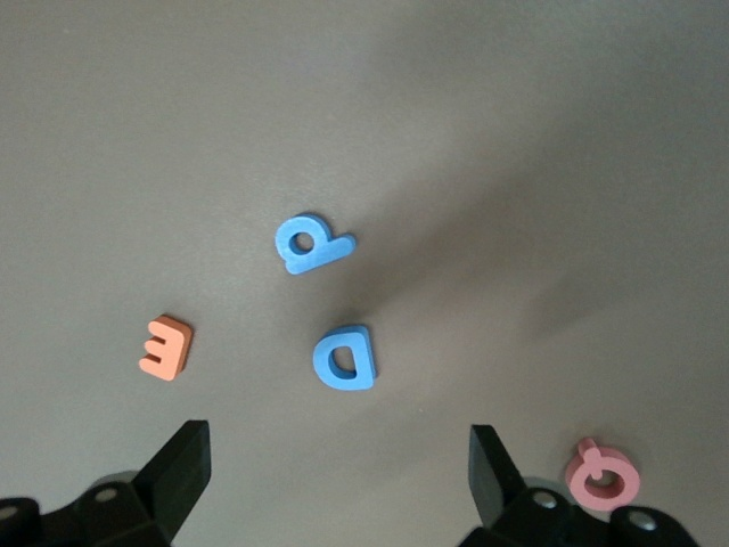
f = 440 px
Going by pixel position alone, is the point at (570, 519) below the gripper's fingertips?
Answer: yes
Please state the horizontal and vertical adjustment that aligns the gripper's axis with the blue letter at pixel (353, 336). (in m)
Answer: 0.003m right, then 0.030m up
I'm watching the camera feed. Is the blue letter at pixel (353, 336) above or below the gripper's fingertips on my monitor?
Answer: above
